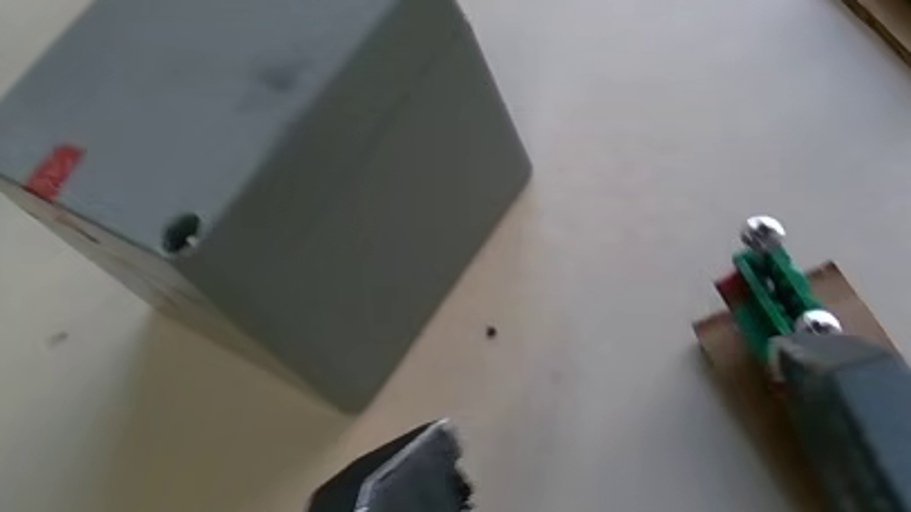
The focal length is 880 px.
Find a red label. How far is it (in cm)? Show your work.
Pixel: (48, 179)
Endpoints: (36, 196), (73, 146)
Apparent size = sqrt((73 - 36)^2 + (196 - 146)^2) = 62 px
True size: about 1.2 cm
Distance = focal length * true size / apparent size = 880 * 1.2 / 62 = 17.0 cm
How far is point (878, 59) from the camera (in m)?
0.184
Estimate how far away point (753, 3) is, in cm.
20.2
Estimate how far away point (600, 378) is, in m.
0.170
